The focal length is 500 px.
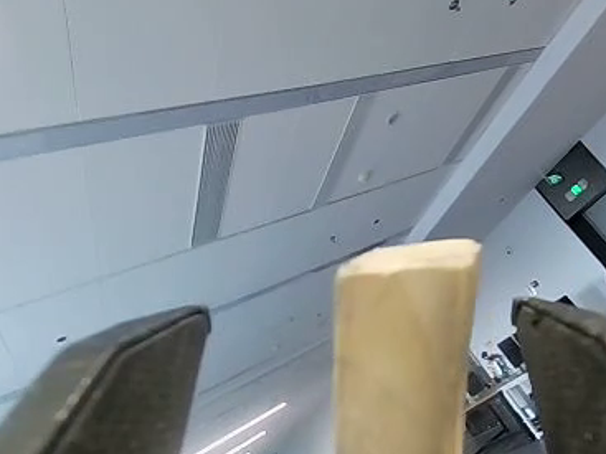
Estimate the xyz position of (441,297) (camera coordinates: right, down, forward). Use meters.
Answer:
(0.024, 0.012, 0.085)

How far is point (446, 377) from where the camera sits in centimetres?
8.5

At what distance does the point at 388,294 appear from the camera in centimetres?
8.8

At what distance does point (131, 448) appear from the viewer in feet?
0.232

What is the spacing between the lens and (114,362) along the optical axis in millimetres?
71

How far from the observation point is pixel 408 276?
87 millimetres

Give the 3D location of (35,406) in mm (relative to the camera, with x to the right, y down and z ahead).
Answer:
(-32, 22, 65)

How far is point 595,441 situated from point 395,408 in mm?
34

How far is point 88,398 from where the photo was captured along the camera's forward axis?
2.54 inches

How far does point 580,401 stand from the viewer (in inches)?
2.66

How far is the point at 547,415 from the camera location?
7.9 centimetres

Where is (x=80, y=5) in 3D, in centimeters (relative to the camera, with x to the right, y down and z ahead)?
(-60.6, -61.0, 154.1)

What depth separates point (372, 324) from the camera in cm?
9.0
